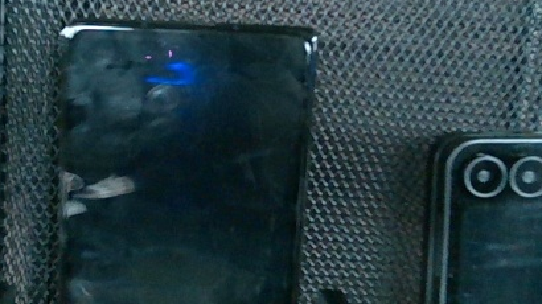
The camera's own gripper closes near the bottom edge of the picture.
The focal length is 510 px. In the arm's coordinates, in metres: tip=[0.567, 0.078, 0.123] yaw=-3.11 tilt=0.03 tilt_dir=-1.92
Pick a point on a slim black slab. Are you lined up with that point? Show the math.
Slim black slab: at (181, 233)
Spot straight below the gripper: (170, 301)
Gap right in the picture ≈ 0.004 m
Gap up in the picture ≈ 0.026 m
Picture right, in the arm's axes = (cos(yaw), sin(yaw)) = (cos(-3.11), sin(-3.11)) = (-1.000, -0.032)
Picture up, in the arm's axes = (-sin(yaw), cos(yaw)) = (0.032, -1.000)
Move = gap right · picture right + gap up · picture up = 0.004 · (-1.000, -0.032) + 0.026 · (0.032, -1.000) = (-0.003, -0.026) m
New position = tip + move = (0.567, 0.078) + (-0.003, -0.026) = (0.564, 0.052) m
Length of the move = √((-0.003)² + (-0.026)²) = 0.026 m
Lined up (within 0.02 m)? 0.026 ≥ 0.02, so no
